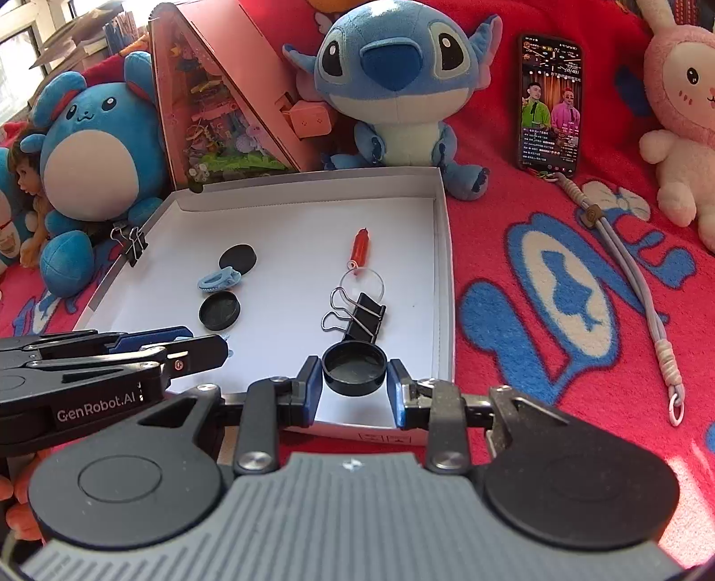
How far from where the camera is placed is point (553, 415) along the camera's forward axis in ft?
0.225

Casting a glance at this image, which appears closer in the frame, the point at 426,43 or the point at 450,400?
the point at 450,400

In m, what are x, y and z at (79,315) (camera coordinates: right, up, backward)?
(-0.295, -0.033, -0.268)

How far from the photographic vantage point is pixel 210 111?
282 millimetres

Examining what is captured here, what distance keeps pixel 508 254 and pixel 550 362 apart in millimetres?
94

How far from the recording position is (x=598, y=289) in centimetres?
20.1

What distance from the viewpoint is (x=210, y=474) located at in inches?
1.94

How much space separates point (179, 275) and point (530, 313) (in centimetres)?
29.2

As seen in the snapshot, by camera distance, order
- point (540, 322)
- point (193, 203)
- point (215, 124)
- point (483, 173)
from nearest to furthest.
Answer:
1. point (540, 322)
2. point (483, 173)
3. point (215, 124)
4. point (193, 203)

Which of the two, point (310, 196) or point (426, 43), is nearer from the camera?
point (426, 43)

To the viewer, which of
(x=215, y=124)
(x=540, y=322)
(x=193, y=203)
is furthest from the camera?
(x=193, y=203)

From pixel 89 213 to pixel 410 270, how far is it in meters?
0.378

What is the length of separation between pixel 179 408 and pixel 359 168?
0.257m

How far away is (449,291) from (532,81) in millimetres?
270

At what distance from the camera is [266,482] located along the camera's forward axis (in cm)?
5.0

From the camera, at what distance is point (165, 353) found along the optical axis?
0.414 ft

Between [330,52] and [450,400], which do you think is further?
[330,52]

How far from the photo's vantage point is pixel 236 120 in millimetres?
286

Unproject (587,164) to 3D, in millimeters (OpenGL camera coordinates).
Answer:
(265, 136, -291)

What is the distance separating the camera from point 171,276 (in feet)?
0.917

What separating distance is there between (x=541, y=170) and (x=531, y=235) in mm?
124

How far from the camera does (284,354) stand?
0.702 feet

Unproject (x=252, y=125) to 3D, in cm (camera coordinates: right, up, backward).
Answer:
(-9.4, 14.8, -27.3)
